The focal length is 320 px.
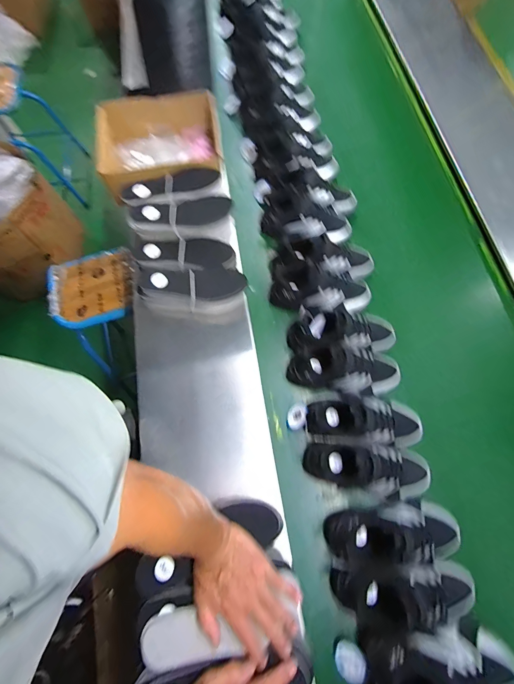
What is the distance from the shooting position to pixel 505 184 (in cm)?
77.9

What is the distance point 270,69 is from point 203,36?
22.8 centimetres

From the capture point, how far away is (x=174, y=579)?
1.542 ft

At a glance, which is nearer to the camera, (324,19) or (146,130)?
(146,130)

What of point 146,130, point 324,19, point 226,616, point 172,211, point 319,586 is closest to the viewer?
point 226,616

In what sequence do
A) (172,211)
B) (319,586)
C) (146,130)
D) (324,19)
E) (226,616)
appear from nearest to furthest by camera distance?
1. (226,616)
2. (319,586)
3. (172,211)
4. (146,130)
5. (324,19)

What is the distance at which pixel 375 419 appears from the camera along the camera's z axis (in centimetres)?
53.6

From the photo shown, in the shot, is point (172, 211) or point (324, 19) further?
point (324, 19)

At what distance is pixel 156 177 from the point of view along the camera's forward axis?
676 millimetres

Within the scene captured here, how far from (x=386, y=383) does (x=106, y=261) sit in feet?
2.521

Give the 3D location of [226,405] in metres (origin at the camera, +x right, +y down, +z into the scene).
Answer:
(-0.059, 0.122, 0.614)

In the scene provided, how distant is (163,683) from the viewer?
0.420m

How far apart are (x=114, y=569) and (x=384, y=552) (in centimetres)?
66.0

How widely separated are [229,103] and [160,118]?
0.252 meters

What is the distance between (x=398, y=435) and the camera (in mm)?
557

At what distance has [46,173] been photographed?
1.551 m

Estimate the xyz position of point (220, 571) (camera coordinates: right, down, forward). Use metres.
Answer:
(-0.051, 0.315, 0.439)

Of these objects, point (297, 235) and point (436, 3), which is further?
point (436, 3)

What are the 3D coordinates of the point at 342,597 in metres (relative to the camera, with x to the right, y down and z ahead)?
(0.128, 0.382, 0.478)

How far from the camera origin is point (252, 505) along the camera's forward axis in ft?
1.627

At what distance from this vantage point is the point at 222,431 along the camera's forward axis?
595 millimetres

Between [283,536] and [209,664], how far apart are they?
18.1cm

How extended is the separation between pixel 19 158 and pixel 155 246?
931 mm
